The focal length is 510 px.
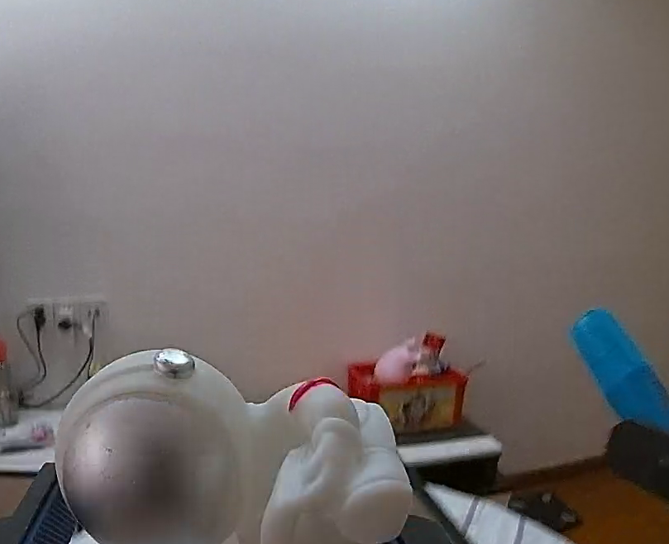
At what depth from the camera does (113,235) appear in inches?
53.31

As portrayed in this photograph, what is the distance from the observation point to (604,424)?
1959 mm

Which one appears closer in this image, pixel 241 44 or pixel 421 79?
pixel 241 44

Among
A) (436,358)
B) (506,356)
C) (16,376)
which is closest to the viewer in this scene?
(16,376)

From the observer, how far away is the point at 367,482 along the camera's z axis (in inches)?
3.10

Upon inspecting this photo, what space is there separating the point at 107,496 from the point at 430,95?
1.69 m

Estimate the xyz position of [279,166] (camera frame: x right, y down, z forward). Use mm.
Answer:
(-151, -310, 1476)

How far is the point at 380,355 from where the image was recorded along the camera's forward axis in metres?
1.61

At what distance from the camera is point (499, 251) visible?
1713mm

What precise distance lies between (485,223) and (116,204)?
1.18 metres

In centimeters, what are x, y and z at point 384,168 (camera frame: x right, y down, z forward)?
(16.5, -32.1, 156.9)

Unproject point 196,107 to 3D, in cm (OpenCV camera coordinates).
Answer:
(-37.7, -48.5, 139.4)

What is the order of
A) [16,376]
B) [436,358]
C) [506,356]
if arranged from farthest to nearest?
[506,356], [436,358], [16,376]

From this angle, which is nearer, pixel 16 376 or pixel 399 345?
pixel 16 376

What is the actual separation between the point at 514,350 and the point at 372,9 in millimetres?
1248

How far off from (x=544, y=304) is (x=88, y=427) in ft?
6.26

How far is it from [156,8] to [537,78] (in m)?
1.33

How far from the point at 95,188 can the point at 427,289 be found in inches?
41.93

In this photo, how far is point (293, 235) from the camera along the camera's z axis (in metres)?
1.50

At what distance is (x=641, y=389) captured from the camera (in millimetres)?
144

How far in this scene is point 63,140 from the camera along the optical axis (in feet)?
4.24

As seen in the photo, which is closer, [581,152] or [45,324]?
[45,324]

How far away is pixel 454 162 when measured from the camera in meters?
1.64
